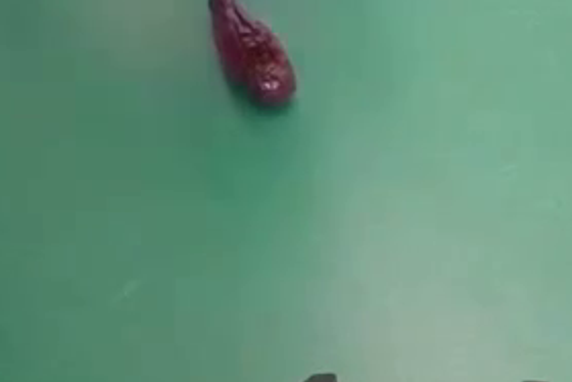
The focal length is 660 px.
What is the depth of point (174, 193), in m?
0.24
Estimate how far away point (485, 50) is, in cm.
26.5
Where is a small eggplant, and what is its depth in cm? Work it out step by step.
Pixel: (254, 58)
Edges: (225, 70), (266, 29)
Span in pixels = sqrt((266 - 225)^2 + (70 - 29)^2) = 58 px
Actual span ≈ 2.2 cm
Distance from the camera = focal length * actual span / span in pixels = 660 * 2.2 / 58 = 25.0 cm
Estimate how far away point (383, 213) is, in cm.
23.8
